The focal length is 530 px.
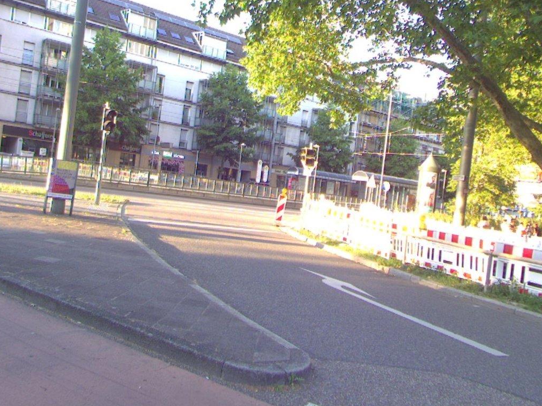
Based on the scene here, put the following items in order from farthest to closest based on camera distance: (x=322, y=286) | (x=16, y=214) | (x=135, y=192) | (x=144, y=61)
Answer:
(x=144, y=61) > (x=135, y=192) > (x=16, y=214) > (x=322, y=286)

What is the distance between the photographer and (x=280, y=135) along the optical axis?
226 feet

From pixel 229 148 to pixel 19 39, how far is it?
2341cm

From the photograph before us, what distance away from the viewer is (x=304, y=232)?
18946 mm

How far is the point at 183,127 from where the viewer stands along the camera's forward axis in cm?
6172

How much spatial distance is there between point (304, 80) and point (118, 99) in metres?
37.1

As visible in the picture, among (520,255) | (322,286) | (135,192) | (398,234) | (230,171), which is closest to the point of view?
(322,286)

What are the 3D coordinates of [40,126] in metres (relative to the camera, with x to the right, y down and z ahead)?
(-22.70, -7.26, 50.42)

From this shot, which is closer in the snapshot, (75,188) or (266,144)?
(75,188)

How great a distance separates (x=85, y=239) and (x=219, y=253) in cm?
284

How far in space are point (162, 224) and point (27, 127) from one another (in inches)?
1662

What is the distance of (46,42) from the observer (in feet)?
165

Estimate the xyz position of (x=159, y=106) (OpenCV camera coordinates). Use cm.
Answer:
(-1295, -1074, 5990)

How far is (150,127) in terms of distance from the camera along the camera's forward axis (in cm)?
5912

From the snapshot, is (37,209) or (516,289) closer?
(516,289)

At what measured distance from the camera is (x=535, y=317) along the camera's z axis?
352 inches

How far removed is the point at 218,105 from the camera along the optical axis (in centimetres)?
5712

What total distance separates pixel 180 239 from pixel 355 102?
14.1 meters

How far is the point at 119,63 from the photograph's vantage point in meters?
50.0

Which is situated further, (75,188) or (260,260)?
(75,188)

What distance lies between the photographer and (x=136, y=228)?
13059mm

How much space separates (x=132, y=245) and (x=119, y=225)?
9.72 ft

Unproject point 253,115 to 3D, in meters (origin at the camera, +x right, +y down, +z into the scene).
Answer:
(-2.06, -9.80, 60.70)
